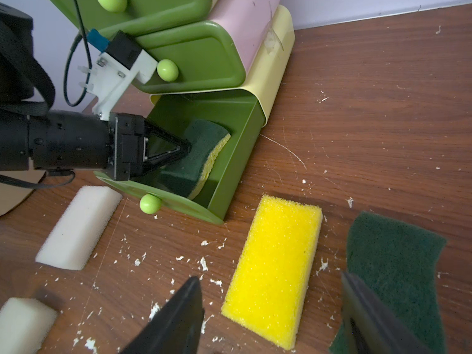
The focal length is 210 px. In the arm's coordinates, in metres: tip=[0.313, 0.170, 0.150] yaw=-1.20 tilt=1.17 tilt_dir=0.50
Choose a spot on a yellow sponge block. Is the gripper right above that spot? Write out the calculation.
Yellow sponge block: pixel (283, 233)
Where the gripper would land: (306, 321)
Offset right in the image ≈ -0.011 m
Offset up in the image ≈ 0.070 m
Image right, in the arm's axes = (cos(yaw), sin(yaw)) = (cos(-1.20), sin(-1.20)) = (0.362, -0.932)
Image up, in the arm's axes = (-sin(yaw), cos(yaw)) = (0.932, 0.362)
Move = offset right · image right + offset up · image up = -0.011 · (0.362, -0.932) + 0.070 · (0.932, 0.362) = (0.061, 0.036) m
New position = tip + move = (0.313, 0.170) + (0.061, 0.036) = (0.374, 0.206) m
Distance to move = √(0.061² + 0.036²) = 0.071 m
Lined up (within 0.02 m)? 0.071 ≥ 0.02, so no
